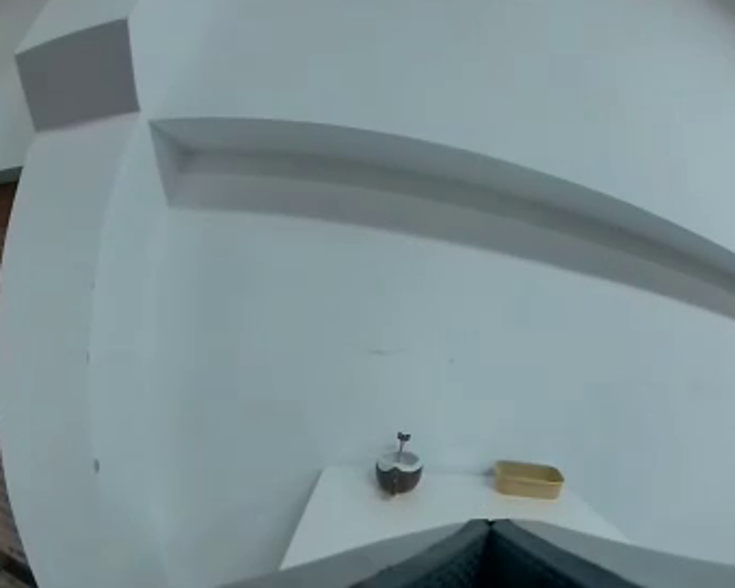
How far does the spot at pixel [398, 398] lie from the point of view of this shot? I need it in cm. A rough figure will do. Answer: approx. 78 cm
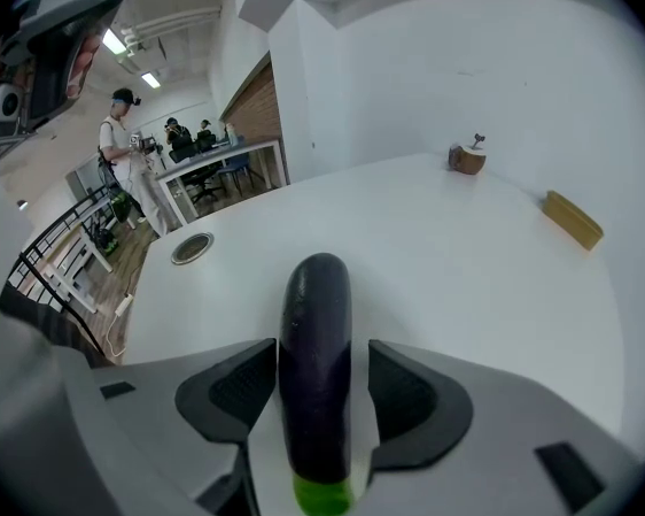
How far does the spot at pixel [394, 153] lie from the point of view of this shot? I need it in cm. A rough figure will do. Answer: approx. 65 cm
